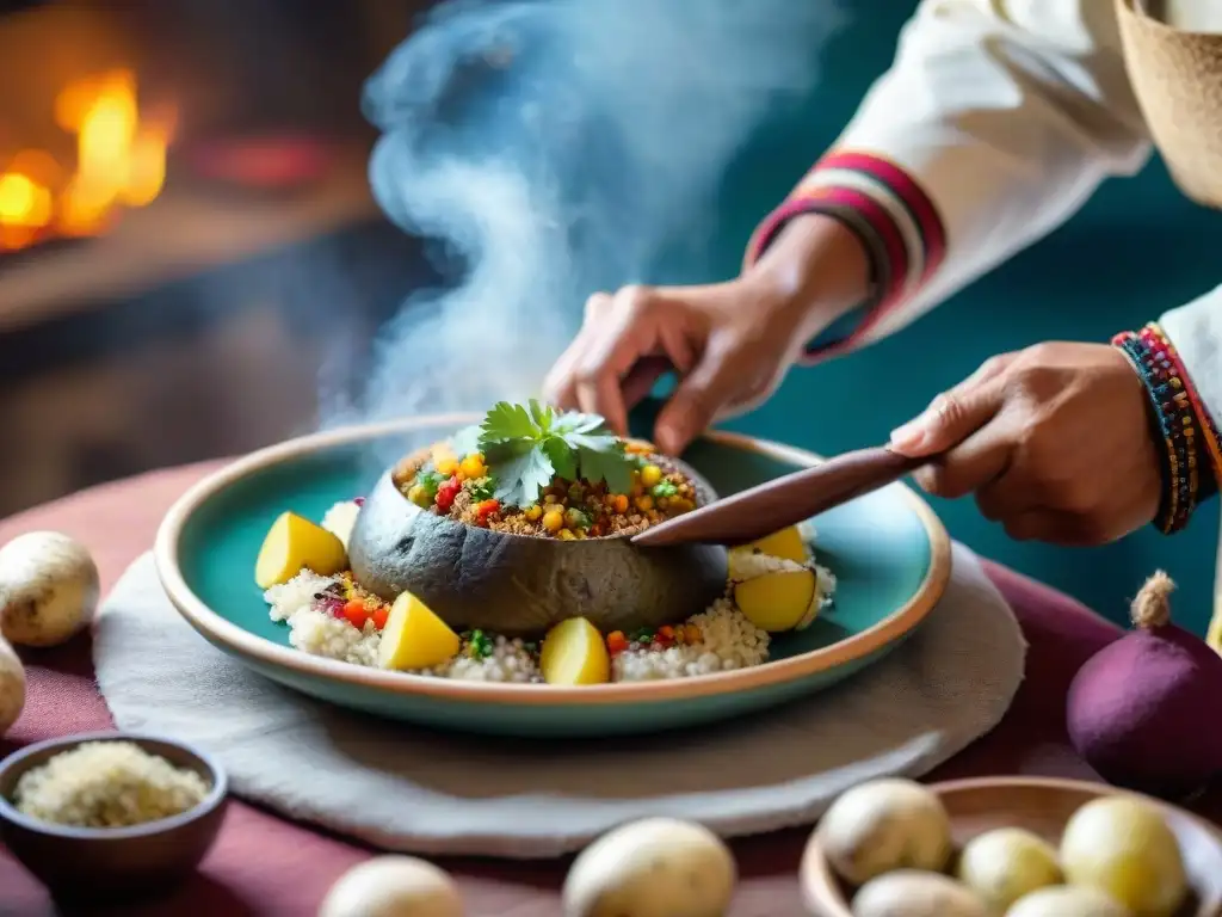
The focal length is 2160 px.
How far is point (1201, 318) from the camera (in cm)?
90.2
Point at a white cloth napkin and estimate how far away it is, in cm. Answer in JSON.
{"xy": [556, 780], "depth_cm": 78.8}
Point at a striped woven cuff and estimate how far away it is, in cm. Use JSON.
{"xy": [874, 223], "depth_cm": 109.7}
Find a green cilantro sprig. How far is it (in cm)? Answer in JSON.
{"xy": [549, 450], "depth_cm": 89.1}
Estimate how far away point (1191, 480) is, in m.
0.93
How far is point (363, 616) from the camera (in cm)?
86.5
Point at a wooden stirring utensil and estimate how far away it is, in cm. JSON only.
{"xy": [783, 500], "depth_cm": 88.3}
